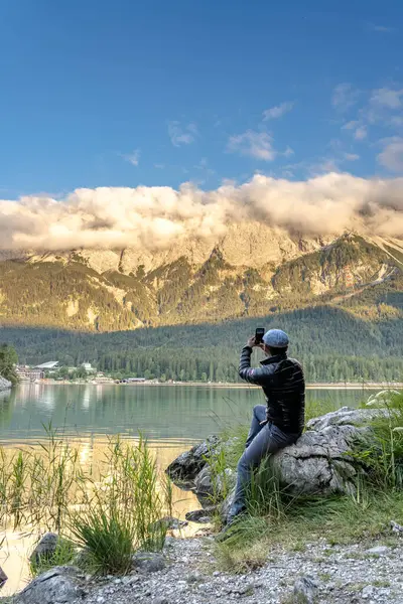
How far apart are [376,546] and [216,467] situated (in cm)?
462

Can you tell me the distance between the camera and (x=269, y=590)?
561 centimetres

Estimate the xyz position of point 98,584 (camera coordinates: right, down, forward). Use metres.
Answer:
(-1.19, 3.25, 6.29)

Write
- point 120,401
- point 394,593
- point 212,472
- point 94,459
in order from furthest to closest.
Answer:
point 120,401, point 94,459, point 212,472, point 394,593

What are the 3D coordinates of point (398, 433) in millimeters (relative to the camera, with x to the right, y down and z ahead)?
(3264, 2179, 9062)

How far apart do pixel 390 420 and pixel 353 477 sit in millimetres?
1303

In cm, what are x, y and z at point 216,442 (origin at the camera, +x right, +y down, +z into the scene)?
(45, 430, 1673)

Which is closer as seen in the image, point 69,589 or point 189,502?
point 69,589

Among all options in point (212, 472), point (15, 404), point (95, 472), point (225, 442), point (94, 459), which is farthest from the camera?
point (15, 404)

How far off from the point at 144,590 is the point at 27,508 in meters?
6.75

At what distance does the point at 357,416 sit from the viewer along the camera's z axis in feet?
34.0

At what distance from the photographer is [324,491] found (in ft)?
27.3

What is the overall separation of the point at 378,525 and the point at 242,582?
2.21 metres

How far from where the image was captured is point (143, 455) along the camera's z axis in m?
9.67

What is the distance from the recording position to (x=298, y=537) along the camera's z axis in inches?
289

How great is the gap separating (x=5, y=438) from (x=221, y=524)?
72.1 ft

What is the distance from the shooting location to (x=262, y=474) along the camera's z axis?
8.38m

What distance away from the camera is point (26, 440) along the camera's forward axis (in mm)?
27797

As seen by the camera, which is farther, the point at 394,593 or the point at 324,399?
the point at 324,399

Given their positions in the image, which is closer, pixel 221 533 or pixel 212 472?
pixel 221 533

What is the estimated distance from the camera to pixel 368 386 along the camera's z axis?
40.1ft

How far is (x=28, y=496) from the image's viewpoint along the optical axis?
12.2 m

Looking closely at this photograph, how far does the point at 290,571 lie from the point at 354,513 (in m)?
1.95
